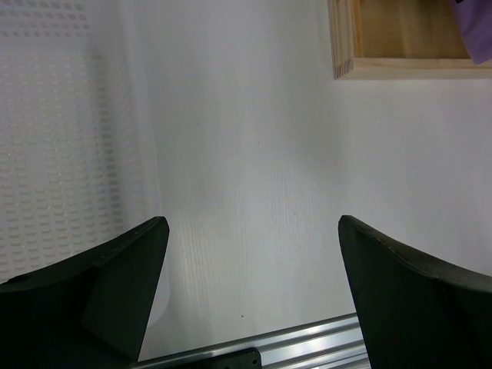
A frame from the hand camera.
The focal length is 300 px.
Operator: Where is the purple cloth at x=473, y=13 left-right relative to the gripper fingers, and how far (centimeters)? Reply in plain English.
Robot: The lateral offset of the purple cloth at x=473, y=13 from the gripper fingertips is 28.2 cm to the right.
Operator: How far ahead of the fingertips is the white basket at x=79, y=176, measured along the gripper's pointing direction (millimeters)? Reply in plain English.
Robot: Along where the gripper points, the separation between its tips and the white basket at x=79, y=176 is 154 mm.
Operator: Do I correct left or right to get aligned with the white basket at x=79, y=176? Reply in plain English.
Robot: Horizontally, the white basket at x=79, y=176 is offset from the gripper to the left.
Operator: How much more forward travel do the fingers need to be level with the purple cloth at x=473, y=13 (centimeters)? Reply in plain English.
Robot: Only counting the approach direction, the purple cloth at x=473, y=13 is forward of the fingertip plane by 33.5 cm.
